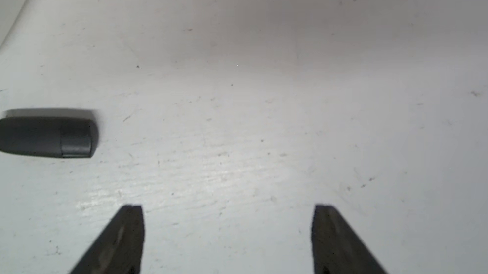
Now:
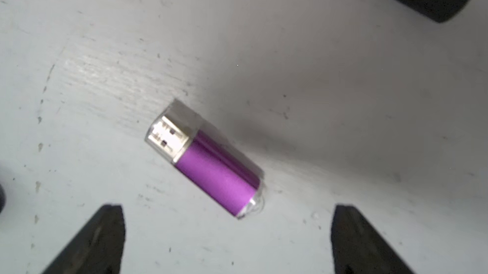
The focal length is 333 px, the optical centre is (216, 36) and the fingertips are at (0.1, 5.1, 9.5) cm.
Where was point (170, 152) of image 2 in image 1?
out of view
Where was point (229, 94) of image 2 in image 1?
[21, 259]
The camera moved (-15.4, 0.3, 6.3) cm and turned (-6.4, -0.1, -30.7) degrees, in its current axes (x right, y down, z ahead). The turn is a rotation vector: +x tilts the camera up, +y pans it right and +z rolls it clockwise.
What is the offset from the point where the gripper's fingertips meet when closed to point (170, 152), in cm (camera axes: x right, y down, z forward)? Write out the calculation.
Match in image 1: out of view, so can't triangulate
Depth by eye: about 13.2 cm
Right of the camera: about -1.9 cm
Down from the camera: about 4.3 cm
From the fingertips = (right, down, depth) - fingertips = (-1.9, 4.3, 13.2) - (0.1, 5.1, 9.5) = (-2.0, -0.8, 3.7) cm
Between the fingers? no
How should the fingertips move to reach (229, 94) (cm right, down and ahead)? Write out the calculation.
Match in image 1: (21, 259)
Lens distortion: small
With the camera's turn undone = (21, 259) rotated by (6.4, 0.1, 30.7) degrees = (-42, 89)
Shift in x = -42 - 229 = -271 px
Pixels from centre = -42 - 216 = -258 px
Depth = (focal length * move right - pixels from centre * move ahead) / shift = (333 * (-15.4) - (-258) * 6.3) / (-271) = (-5128.2 - (-1625.4)) / (-271) = -3502.8 / (-271) = 12.9 cm
Right of the camera = (x - centre x) * depth / focal length = (229 - 216) * 12.9 / 333 = 0.5 cm
Down from the camera = (y - centre y) * depth / focal length = (94 - 36) * 12.9 / 333 = 2.2 cm
From the fingertips = (right, down, depth) - fingertips = (0.5, 2.2, 12.9) - (0.1, 5.1, 9.5) = (0.4, -2.9, 3.4) cm
Between the fingers? no
